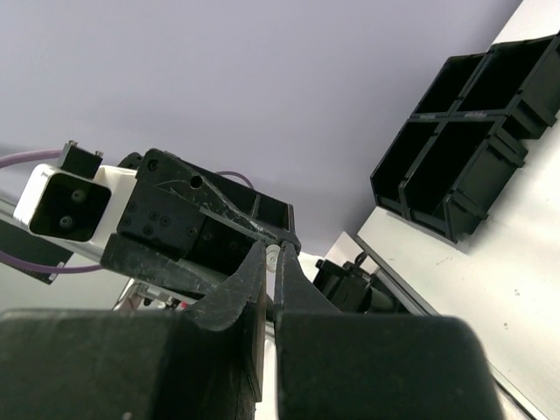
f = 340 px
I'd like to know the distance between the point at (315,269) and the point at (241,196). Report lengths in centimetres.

30.3

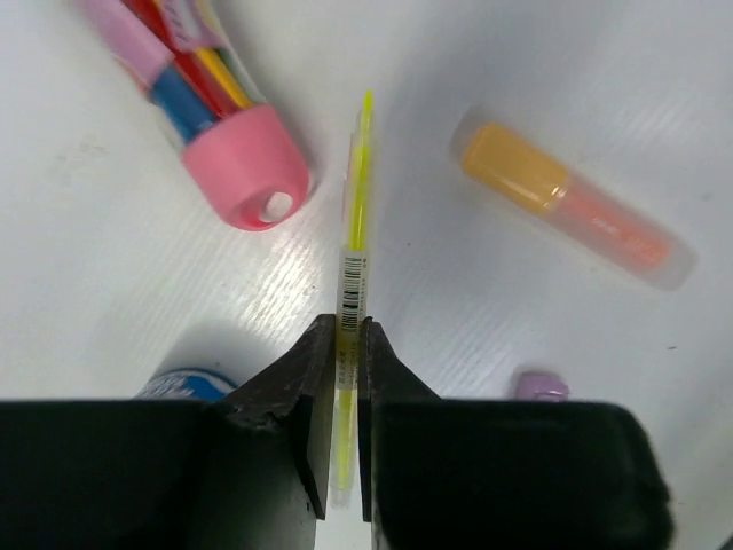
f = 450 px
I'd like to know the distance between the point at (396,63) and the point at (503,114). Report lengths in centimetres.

5.2

